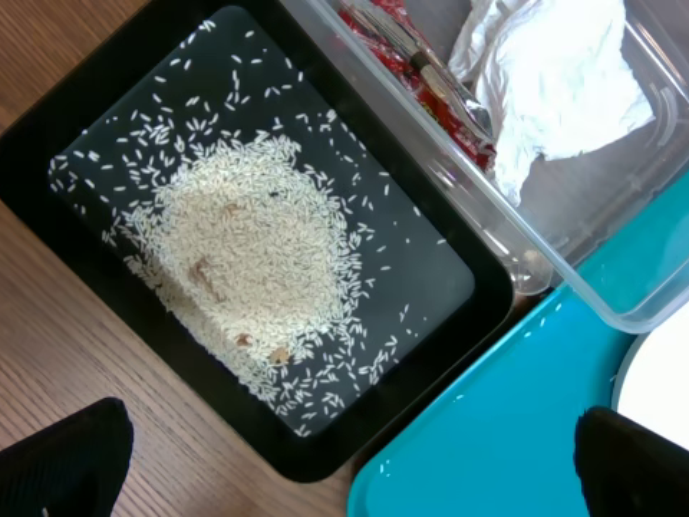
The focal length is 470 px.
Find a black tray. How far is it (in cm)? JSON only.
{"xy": [82, 101], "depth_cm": 27.2}
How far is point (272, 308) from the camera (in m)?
0.311
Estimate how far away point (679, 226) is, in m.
0.330
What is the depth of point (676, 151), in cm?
31.9
